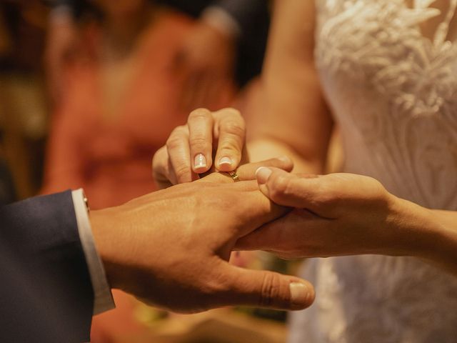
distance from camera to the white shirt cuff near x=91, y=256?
59.8 cm
